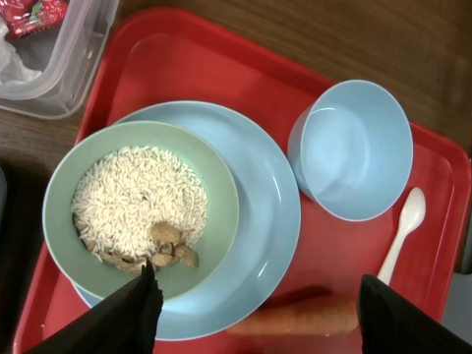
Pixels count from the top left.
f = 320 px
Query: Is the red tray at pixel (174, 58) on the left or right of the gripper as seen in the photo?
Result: left
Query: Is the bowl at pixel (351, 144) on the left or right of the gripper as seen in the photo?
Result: right
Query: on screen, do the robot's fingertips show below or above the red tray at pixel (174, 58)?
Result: below
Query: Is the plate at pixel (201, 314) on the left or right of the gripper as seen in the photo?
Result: left
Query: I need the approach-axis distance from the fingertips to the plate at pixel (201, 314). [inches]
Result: 5
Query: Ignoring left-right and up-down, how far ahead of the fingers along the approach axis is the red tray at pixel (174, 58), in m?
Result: 0.20
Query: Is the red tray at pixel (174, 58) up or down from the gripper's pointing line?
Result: up
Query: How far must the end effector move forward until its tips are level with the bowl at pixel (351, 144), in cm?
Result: 23
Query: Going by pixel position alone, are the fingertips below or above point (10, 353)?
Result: above
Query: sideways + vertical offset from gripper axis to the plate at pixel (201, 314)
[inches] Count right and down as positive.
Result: -2, 6
